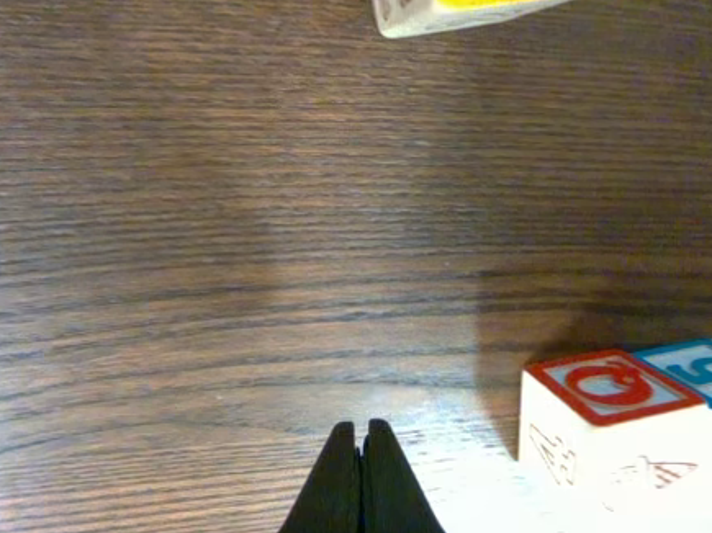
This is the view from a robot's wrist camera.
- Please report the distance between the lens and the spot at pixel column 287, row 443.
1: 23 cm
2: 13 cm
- 2
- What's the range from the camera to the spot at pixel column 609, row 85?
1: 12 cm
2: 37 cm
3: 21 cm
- 1
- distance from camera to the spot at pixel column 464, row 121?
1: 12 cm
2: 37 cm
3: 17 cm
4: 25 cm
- 1
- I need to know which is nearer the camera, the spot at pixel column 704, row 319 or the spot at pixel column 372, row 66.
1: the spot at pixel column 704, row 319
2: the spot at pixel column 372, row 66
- 2
